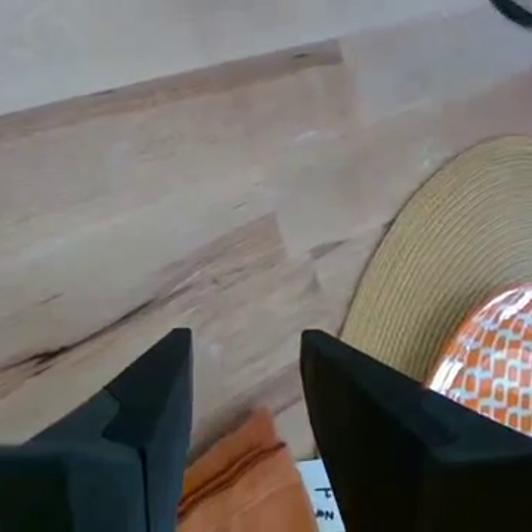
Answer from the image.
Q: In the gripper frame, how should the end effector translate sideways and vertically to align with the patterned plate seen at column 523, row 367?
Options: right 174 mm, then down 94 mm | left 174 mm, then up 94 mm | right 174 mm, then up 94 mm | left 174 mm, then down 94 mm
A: right 174 mm, then down 94 mm
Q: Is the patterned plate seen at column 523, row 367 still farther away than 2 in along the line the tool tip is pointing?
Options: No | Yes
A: Yes
